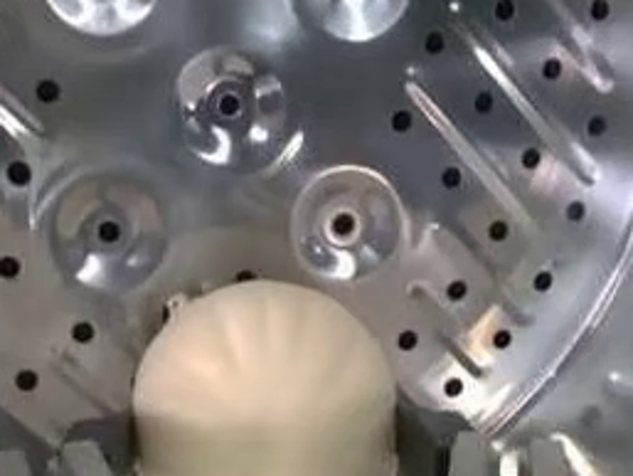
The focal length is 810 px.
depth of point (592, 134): 26.8 centimetres
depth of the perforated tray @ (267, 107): 24.0 centimetres
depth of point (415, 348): 26.9 centimetres
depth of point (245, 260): 24.7 centimetres
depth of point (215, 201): 24.1 centimetres
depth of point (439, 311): 26.7 centimetres
